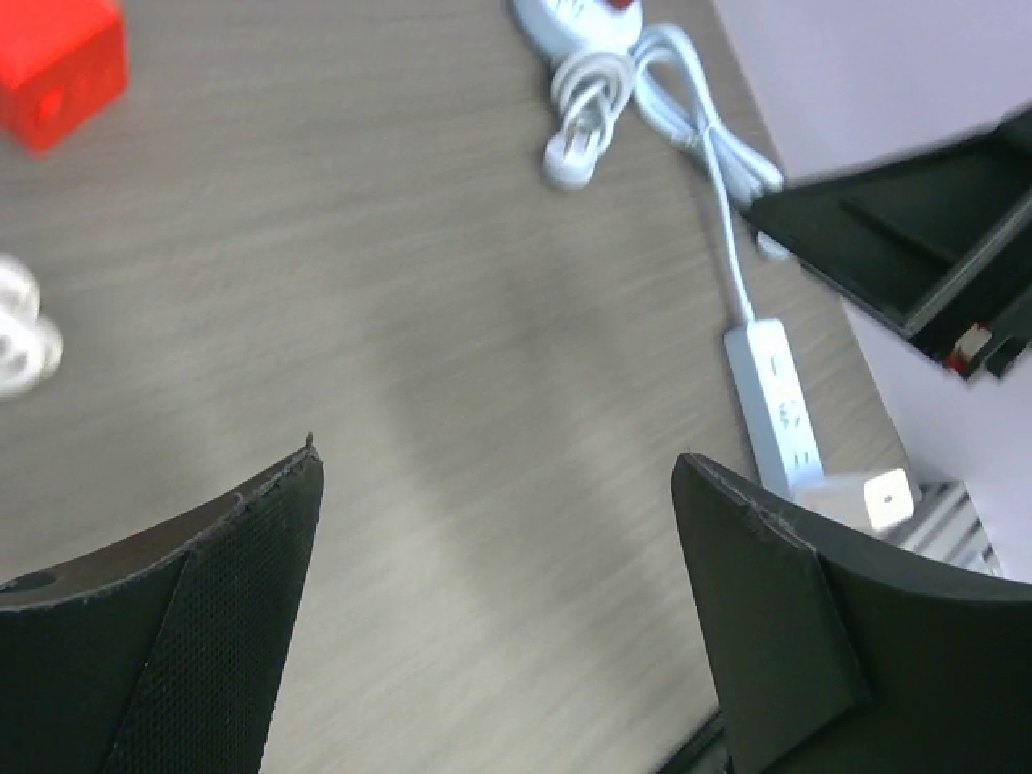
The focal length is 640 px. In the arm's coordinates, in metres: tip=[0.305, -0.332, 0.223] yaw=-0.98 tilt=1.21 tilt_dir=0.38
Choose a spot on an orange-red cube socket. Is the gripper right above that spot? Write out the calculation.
Orange-red cube socket: pixel (62, 47)
Going straight down, the gripper lands at: (311, 522)
Gap right in the image ~ -0.128 m
Gap up in the image ~ 0.180 m
Image right, in the arm's axes = (cos(yaw), sin(yaw)) = (cos(-0.98), sin(-0.98)) = (0.557, -0.830)
Image up, in the arm's axes = (-sin(yaw), cos(yaw)) = (0.830, 0.557)
Move = gap right * image right + gap up * image up = -0.128 * (0.557, -0.830) + 0.180 * (0.830, 0.557) = (0.078, 0.207) m
Target = tip + move = (0.305, -0.332) + (0.078, 0.207) = (0.383, -0.125) m
Distance to move = sqrt(0.078**2 + 0.207**2) = 0.221 m
Lined up (within 0.02 m)? 0.221 >= 0.02, so no
